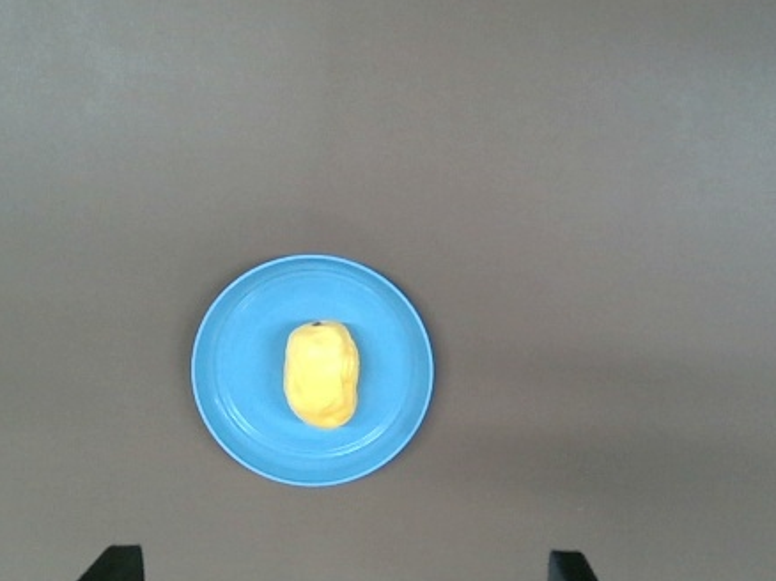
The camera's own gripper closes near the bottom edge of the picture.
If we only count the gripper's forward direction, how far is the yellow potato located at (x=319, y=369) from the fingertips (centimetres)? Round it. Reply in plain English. The gripper's remaining advance to be level with the yellow potato located at (x=319, y=369) is 37 cm.
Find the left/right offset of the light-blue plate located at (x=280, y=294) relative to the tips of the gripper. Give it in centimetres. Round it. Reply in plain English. The side-to-side move that centers the gripper on the light-blue plate located at (x=280, y=294) is 8 cm to the left.
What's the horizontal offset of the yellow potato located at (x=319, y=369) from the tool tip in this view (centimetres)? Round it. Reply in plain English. The sideways correction needed to align the end effector with the yellow potato located at (x=319, y=369) is 5 cm to the left.
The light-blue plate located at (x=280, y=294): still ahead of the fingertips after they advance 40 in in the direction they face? No
